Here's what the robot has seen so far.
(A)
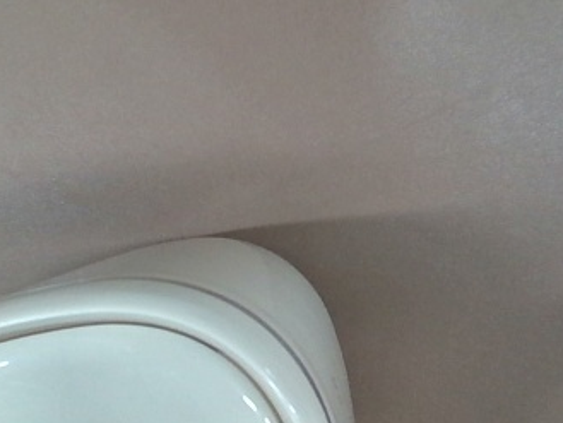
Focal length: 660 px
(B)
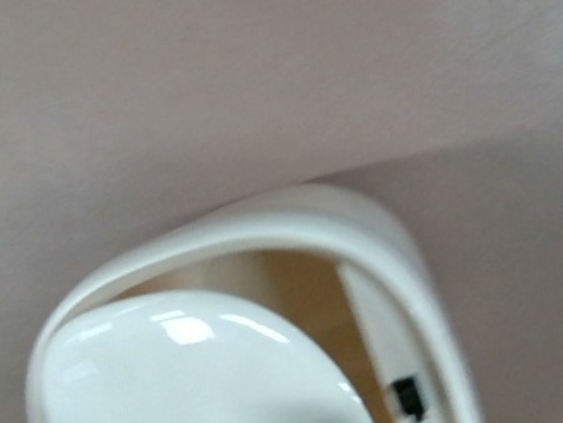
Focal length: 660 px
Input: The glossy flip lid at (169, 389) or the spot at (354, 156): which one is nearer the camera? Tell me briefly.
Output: The glossy flip lid at (169, 389), it seems.
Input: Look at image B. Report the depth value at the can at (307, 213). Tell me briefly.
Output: Depth: 0.196 m.
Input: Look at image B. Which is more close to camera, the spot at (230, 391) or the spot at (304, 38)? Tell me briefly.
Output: Looks like the spot at (230, 391).
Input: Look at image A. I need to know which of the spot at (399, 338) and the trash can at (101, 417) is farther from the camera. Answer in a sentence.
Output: My answer is the spot at (399, 338).
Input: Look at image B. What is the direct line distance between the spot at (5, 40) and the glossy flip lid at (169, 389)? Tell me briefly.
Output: Roughly 0.224 m.
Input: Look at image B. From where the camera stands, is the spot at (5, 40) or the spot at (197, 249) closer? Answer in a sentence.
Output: It looks like the spot at (197, 249) is nearer.
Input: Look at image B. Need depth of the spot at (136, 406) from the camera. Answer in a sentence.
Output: It's about 0.190 m away.
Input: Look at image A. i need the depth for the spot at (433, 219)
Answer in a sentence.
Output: It's about 0.278 m away.
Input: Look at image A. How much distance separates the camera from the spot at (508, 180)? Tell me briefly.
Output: Close to 0.273 m.
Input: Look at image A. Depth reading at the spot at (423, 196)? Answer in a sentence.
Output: That's 0.278 m.
